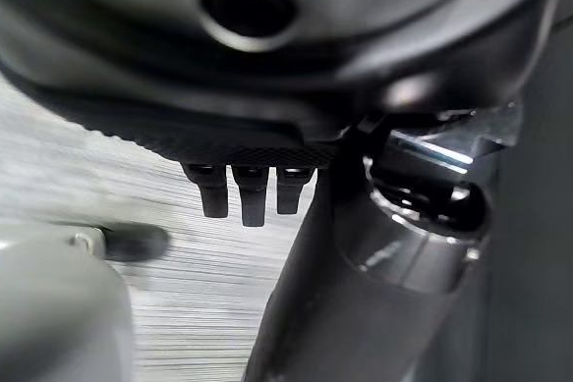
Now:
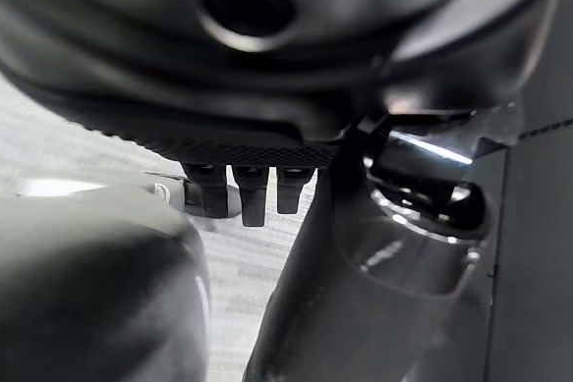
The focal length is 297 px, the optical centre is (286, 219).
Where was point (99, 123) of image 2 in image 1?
on the gripper
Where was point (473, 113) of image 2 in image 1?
on the gripper
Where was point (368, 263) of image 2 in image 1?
on the gripper
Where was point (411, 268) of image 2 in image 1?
on the gripper
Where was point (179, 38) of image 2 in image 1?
on the gripper
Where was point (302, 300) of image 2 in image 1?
on the gripper
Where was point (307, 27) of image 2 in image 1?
on the gripper
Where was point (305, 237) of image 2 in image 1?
on the gripper
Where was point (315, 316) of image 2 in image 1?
on the gripper
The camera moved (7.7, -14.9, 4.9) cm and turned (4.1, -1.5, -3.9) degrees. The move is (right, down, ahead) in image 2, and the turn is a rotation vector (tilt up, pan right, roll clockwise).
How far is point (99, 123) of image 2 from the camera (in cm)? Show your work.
Same point in image 1: it moves with the camera, so can't triangulate
Depth: about 6.2 cm
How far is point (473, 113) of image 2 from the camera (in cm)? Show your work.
Same point in image 1: it moves with the camera, so can't triangulate
Depth: about 5.5 cm
